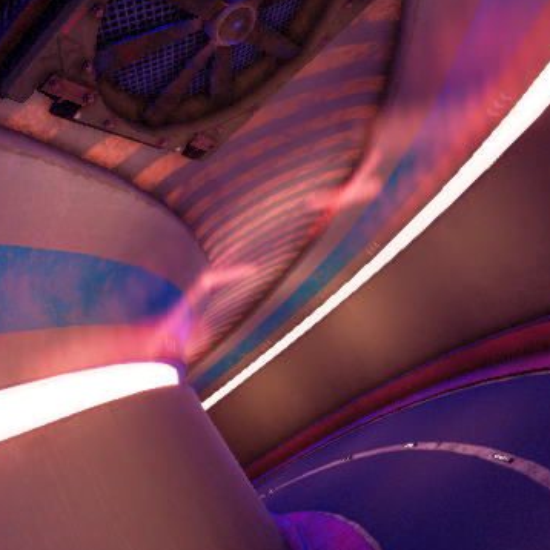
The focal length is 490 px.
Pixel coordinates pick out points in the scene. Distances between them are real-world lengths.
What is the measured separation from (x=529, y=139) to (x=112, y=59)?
14269mm

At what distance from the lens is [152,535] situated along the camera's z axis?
31.5 ft

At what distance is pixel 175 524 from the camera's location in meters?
10.4

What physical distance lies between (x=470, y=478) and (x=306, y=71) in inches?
528

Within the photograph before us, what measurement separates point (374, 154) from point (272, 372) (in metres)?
27.4

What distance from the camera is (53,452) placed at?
8773 mm

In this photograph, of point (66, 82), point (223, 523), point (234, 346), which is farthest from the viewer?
point (234, 346)

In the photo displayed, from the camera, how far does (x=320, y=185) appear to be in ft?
73.8

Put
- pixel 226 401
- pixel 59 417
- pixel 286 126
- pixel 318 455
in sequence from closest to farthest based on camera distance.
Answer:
pixel 59 417 < pixel 286 126 < pixel 318 455 < pixel 226 401

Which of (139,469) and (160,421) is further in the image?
(160,421)

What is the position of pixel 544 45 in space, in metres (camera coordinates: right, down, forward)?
(7.14, -6.10, 12.56)

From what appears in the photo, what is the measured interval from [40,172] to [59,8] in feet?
10.1

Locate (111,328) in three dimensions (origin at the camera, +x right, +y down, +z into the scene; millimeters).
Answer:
(-3915, 1233, 11926)

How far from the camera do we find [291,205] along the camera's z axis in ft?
74.9

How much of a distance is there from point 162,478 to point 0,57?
878 cm

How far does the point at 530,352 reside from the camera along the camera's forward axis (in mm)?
23139

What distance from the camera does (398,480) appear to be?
20.4 m

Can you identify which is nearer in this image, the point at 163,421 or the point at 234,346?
the point at 163,421

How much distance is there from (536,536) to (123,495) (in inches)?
349

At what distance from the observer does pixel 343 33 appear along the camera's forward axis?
12.1 metres

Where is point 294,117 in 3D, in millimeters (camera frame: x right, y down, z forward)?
(602, -4924, 14964)

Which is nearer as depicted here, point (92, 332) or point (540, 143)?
point (92, 332)

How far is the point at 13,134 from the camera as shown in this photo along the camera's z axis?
767 centimetres
